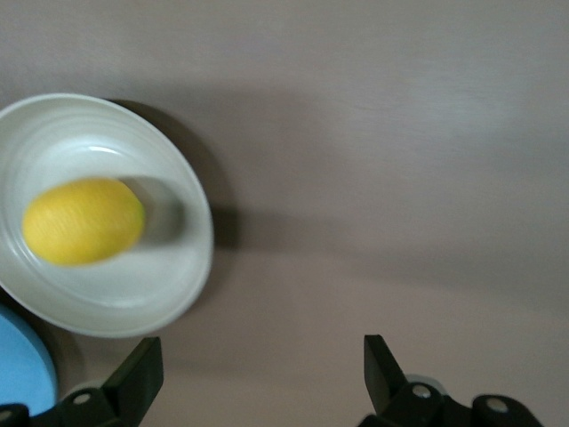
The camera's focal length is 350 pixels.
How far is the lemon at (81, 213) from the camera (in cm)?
24.3
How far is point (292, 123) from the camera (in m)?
0.26
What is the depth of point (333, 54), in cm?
24.4
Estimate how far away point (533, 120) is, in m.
0.25
